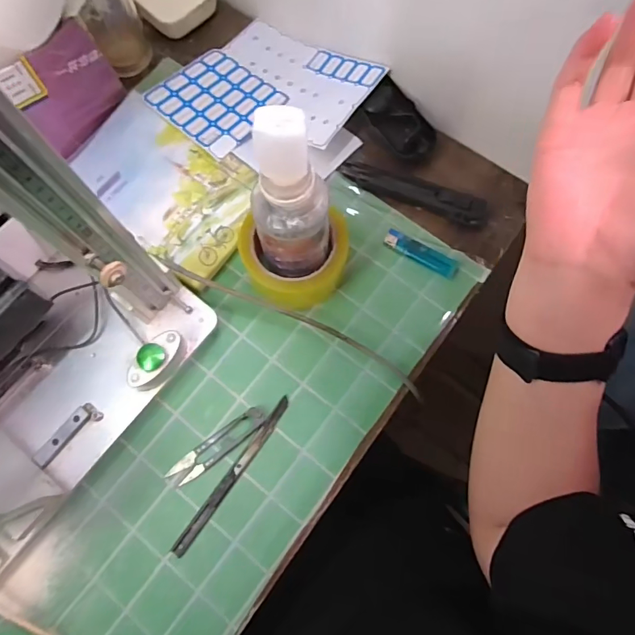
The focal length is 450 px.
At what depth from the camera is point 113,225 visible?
30.7 cm

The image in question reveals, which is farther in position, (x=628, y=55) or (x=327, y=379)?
(x=327, y=379)

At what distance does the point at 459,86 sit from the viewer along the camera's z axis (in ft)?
1.407

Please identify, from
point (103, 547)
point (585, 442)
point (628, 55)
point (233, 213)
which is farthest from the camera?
point (233, 213)

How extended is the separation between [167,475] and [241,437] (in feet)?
0.244

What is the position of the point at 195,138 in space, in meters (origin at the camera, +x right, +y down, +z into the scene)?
(-0.132, -0.193, 0.484)

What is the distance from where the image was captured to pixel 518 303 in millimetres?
271

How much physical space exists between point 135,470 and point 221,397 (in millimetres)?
100

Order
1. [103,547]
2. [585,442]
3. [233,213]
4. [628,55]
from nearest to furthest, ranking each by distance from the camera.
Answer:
[628,55] → [585,442] → [103,547] → [233,213]

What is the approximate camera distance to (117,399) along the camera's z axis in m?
0.409

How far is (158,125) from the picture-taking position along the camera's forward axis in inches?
19.06

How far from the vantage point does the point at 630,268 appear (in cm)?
22.5

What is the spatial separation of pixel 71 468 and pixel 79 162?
0.315 meters

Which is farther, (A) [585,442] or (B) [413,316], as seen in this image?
(B) [413,316]

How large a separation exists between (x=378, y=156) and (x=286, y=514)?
15.04 inches

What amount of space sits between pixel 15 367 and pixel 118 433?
115 mm

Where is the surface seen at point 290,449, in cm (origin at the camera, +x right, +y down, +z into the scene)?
(-2.5, 12.1, 41.3)

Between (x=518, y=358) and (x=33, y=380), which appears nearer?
(x=518, y=358)

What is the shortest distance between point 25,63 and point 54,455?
342 mm

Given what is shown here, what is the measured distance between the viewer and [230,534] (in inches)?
15.43

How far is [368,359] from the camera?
43.1cm

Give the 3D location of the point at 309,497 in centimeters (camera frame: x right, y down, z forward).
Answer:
(-0.7, 16.1, 40.1)

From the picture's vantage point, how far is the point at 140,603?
37.8 cm
